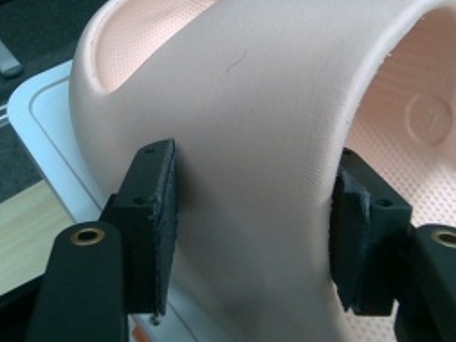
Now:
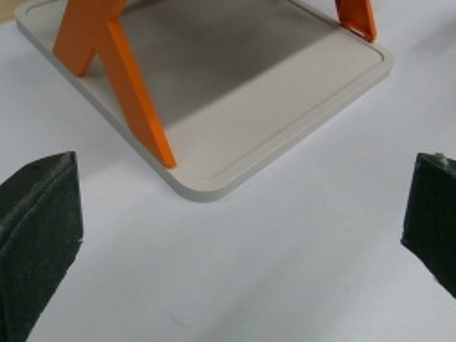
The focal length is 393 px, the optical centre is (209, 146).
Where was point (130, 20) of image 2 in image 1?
hidden
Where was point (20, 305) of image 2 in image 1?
on the gripper
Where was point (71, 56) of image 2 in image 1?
out of view
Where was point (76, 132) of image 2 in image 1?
out of view
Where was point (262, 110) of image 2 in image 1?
out of view
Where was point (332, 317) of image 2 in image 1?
out of view
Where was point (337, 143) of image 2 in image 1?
out of view
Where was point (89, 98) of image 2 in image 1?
out of view
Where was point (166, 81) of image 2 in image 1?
out of view
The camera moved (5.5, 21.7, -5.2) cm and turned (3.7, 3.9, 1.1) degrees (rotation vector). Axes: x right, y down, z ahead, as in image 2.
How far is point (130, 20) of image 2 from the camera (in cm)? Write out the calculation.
In image 1: hidden, so can't triangulate
Depth by eye ≈ 35.0 cm
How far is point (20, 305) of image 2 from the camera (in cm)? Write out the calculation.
In image 1: it moves with the camera, so can't triangulate
Depth by eye ≈ 7.1 cm
